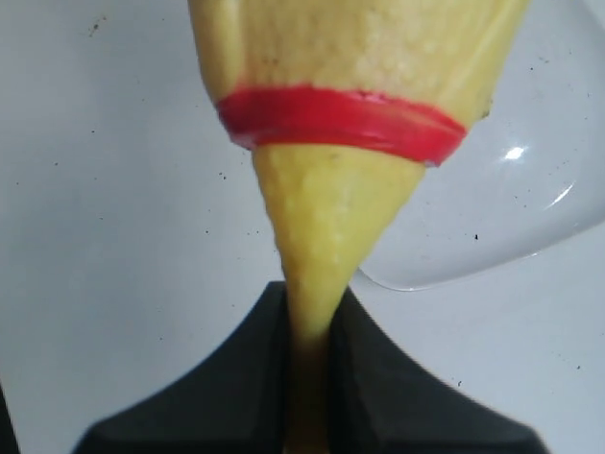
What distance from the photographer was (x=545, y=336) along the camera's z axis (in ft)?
0.98

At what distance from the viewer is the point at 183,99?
350 mm

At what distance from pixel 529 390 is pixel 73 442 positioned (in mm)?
276

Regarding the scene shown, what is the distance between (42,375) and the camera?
30.2 centimetres

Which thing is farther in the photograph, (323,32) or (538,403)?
(538,403)

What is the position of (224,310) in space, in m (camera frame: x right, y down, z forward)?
(-0.051, 0.054, 0.309)

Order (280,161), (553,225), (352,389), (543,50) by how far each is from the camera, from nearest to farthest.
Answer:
(352,389)
(280,161)
(553,225)
(543,50)

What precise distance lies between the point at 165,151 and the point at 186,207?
0.153ft

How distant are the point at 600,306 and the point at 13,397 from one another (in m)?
0.37

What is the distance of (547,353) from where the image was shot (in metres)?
0.30

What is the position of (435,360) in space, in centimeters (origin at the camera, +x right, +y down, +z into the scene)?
(8.2, 8.2, 29.8)

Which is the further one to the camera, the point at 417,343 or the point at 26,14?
the point at 26,14

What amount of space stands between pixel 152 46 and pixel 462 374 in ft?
1.05

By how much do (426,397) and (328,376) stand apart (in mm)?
15

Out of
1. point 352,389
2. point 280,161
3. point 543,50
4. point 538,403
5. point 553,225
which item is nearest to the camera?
point 352,389

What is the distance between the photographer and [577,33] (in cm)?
34.9

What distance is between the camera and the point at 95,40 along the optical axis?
1.197 ft

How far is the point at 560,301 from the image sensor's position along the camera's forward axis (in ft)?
1.00

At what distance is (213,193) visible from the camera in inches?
12.98

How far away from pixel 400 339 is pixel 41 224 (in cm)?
25.3

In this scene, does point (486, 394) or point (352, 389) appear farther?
point (486, 394)

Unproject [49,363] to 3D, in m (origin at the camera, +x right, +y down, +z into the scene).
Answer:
(-0.159, 0.086, 0.304)

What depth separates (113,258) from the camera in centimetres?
32.0
